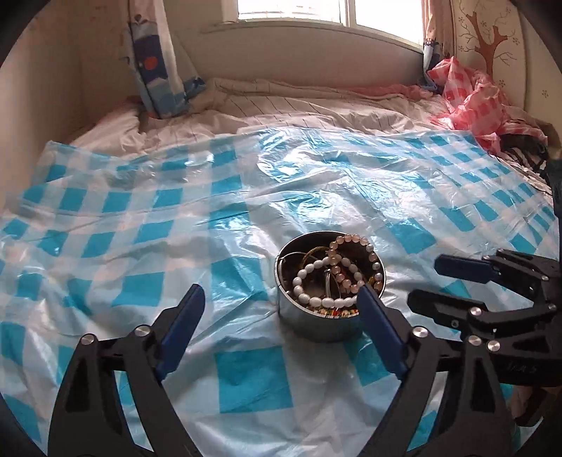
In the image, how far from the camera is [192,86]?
694mm

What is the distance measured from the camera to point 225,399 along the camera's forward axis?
12.5 centimetres

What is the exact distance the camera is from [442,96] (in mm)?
749

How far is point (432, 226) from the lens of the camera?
0.788 feet

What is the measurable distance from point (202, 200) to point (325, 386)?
31.4 cm

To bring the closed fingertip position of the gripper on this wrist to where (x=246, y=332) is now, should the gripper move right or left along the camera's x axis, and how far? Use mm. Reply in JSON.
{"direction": "left", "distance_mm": 27}

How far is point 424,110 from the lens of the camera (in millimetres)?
740

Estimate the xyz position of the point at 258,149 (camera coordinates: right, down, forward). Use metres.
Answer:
(-0.044, -0.171, 0.443)

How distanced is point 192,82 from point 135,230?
74.5cm

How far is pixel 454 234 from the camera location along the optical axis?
224mm

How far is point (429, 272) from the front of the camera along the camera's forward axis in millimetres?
195

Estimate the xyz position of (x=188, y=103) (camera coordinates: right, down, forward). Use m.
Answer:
(-0.360, -0.497, 0.700)

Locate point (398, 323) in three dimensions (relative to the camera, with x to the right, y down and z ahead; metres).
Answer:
(0.053, 0.041, 0.078)

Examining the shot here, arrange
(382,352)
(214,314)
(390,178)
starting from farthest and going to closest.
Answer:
(390,178) > (214,314) > (382,352)

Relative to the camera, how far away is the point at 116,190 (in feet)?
1.121

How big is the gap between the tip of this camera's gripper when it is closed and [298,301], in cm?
3.9

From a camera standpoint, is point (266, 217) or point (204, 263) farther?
point (266, 217)

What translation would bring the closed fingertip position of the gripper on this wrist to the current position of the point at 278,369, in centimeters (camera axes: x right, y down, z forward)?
(0.0, 7.5, 1.4)

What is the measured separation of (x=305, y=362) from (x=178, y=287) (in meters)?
0.143

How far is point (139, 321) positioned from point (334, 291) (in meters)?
0.180

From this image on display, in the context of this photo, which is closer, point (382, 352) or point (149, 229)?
point (382, 352)

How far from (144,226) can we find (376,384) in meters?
0.345

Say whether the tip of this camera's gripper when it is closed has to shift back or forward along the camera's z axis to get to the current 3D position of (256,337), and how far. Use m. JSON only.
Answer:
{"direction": "forward", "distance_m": 0.031}

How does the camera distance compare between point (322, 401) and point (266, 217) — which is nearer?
point (322, 401)

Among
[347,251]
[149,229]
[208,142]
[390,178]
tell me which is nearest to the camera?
[347,251]

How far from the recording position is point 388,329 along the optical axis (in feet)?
0.252

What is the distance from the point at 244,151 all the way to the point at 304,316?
38.7 centimetres
